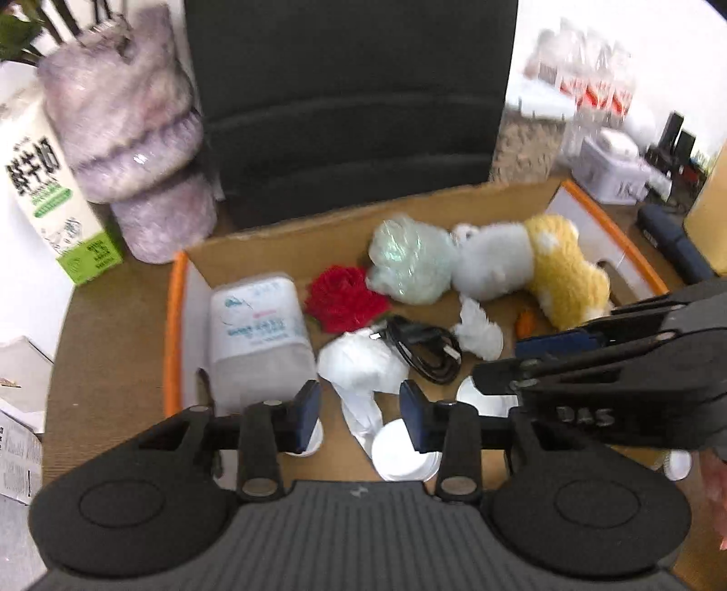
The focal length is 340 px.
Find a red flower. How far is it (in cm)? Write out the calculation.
Location: (343, 302)
Edge pixels: (320, 273), (364, 326)
Apparent size = √((364 − 320)² + (326 − 273)²) = 69 px
True size ≈ 4.9 cm
Depth = focal length × true size ÷ apparent size = 340 × 4.9 ÷ 69 = 24.1 cm
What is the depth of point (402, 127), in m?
0.258
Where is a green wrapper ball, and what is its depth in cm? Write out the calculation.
Location: (409, 266)
Edge pixels: (368, 247), (451, 276)
Apparent size = √((451 − 368)² + (276 − 247)²) = 88 px
True size ≈ 6.2 cm
Depth = focal length × true size ÷ apparent size = 340 × 6.2 ÷ 88 = 24.0 cm
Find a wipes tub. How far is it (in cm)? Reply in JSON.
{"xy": [258, 336], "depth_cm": 20.0}
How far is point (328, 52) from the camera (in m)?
0.195
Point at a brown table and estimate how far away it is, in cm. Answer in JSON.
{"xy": [105, 355], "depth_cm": 24.0}
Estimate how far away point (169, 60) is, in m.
0.176
